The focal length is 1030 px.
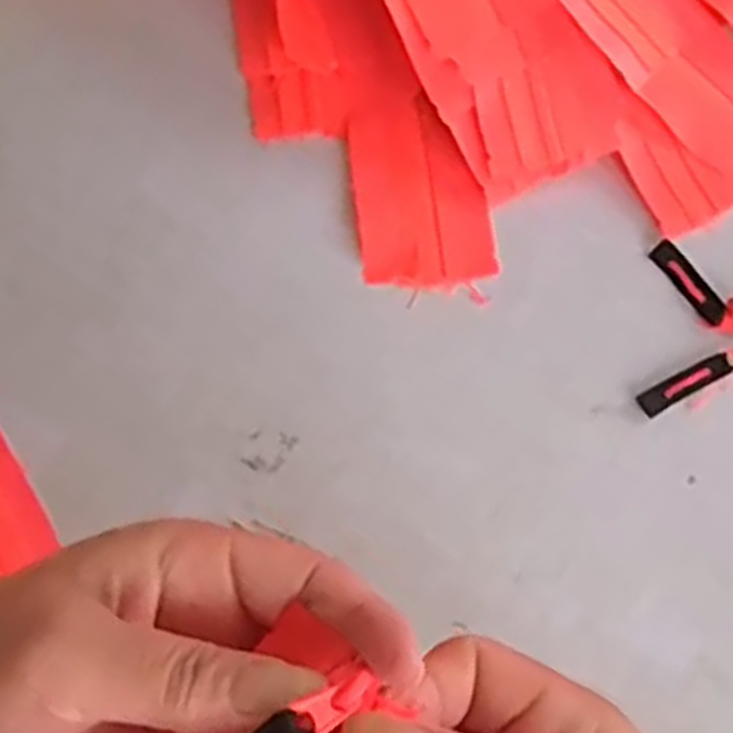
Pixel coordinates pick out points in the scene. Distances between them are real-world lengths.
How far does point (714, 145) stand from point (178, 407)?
11.26 inches

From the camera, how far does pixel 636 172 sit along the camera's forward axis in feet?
1.630

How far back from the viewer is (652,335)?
18.60 inches

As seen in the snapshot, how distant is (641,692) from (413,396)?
6.42 inches

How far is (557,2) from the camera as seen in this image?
0.486m

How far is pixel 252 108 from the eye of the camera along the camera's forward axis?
1.747 feet

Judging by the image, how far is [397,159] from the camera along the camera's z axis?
1.685ft

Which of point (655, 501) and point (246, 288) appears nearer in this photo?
point (655, 501)

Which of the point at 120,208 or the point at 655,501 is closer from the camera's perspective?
the point at 655,501

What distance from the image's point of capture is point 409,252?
494mm

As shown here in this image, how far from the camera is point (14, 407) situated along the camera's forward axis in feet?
1.603

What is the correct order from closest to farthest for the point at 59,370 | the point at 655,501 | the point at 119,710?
1. the point at 119,710
2. the point at 655,501
3. the point at 59,370

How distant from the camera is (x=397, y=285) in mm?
490

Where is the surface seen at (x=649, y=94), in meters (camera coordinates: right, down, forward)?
(0.136, -0.131, 0.496)

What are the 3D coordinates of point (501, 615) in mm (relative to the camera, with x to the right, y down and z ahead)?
(57, 106, 434)

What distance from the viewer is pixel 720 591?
43.0 cm

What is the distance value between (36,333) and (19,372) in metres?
0.020

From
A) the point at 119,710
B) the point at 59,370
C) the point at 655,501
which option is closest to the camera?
the point at 119,710

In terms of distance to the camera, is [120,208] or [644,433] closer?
[644,433]

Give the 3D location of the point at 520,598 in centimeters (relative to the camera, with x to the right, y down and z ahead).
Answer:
(6.6, 10.0, 43.6)

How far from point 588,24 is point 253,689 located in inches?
14.49

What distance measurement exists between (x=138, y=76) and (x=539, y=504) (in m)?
0.299

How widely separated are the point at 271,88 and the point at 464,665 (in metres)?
0.359
